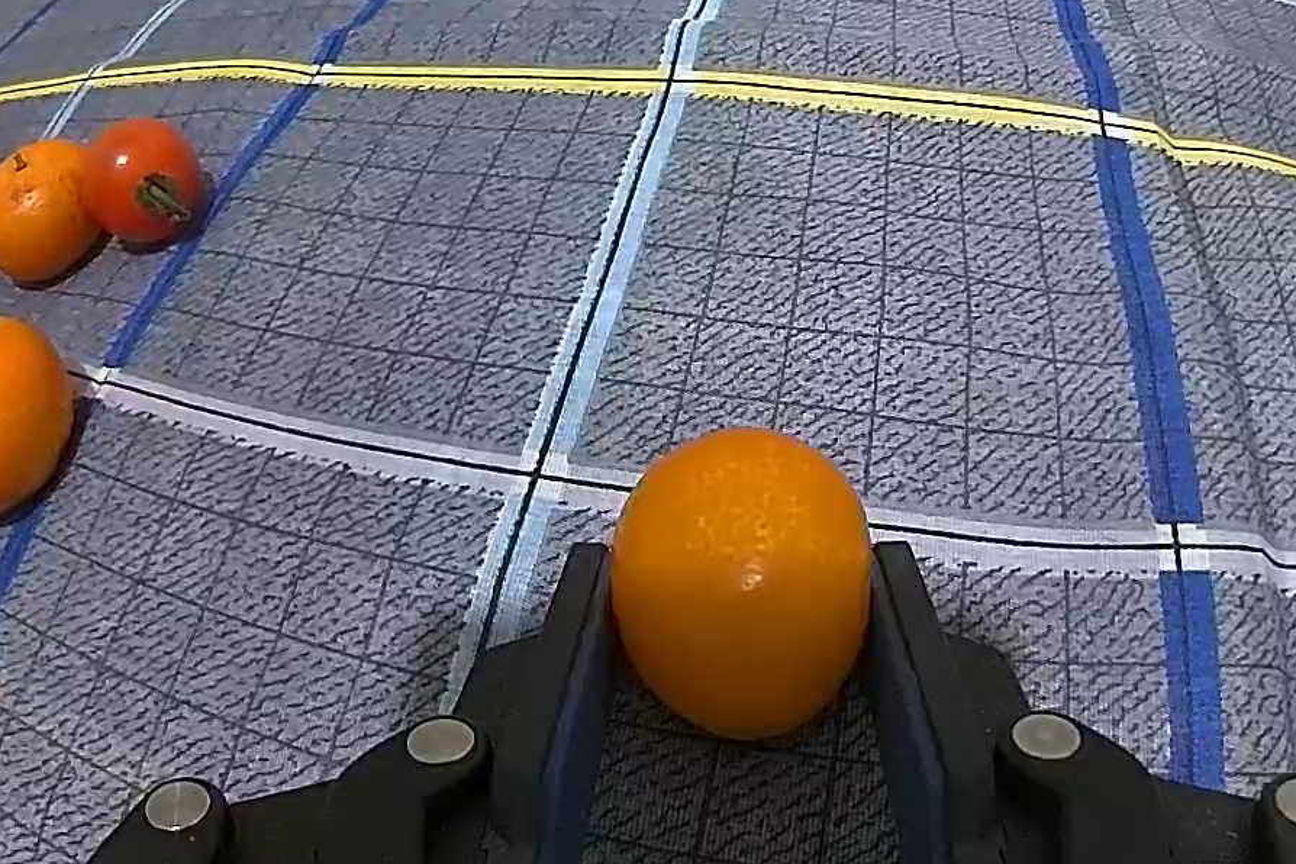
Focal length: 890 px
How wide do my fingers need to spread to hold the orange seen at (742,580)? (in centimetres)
3.1 centimetres
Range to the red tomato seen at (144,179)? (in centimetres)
16.8 centimetres
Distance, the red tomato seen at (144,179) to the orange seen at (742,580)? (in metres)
0.165 metres
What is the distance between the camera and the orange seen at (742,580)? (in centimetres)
9.9 centimetres
